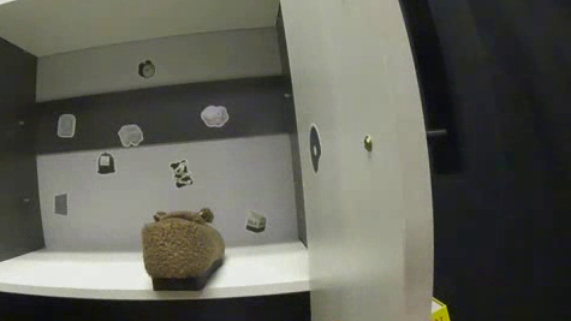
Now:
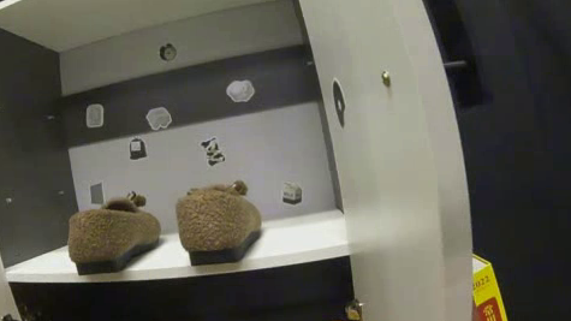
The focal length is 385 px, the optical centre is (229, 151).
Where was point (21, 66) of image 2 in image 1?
out of view
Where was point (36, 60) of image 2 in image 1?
[14, 63]
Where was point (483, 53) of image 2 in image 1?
[460, 95]
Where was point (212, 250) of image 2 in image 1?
[175, 278]
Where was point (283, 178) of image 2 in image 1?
[248, 206]
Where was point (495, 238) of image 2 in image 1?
[453, 283]
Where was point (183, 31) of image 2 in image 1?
[164, 50]
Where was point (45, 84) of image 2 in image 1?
[20, 88]
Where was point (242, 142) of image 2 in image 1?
[211, 167]
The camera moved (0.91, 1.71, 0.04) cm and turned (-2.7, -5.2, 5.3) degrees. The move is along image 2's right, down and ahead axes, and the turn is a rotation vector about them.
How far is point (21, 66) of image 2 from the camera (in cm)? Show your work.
In image 1: out of view, so can't triangulate
Estimated depth ~ 62.6 cm
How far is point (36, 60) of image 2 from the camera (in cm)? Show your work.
In image 1: (14, 63)
Lens distortion: too large to triangulate
Estimated depth ~ 68.1 cm
